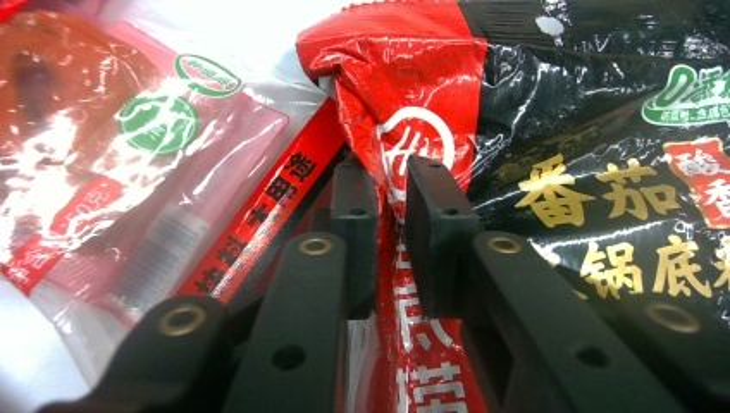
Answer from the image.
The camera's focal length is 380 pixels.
**Measured from the camera, is the red-and-black sauce packet at 593,172 farther than the spot at pixel 422,236? Answer yes or no.**
yes

**Not the pixel distance, the real one: how far is the red-and-black sauce packet at 593,172 from the spot at pixel 713,116 in cm? Reply in plain English.**
Around 4.4 cm, point to point.

**Give an estimate of the distance between the spot at pixel 257,188 and the spot at pixel 276,100. Report lengths in cm. Reply in plain English.**
They're about 3.0 cm apart.

